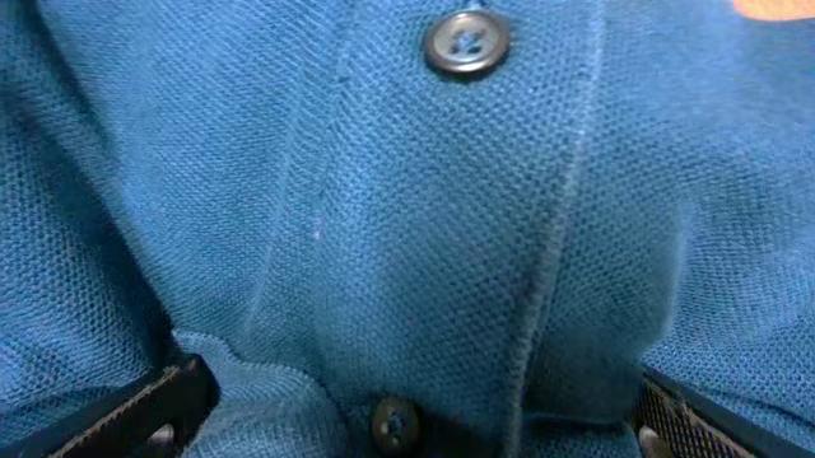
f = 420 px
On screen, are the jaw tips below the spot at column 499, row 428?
No.
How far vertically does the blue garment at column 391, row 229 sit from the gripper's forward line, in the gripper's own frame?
Move 4.0 centimetres up.
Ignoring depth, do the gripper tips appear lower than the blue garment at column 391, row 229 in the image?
Yes.
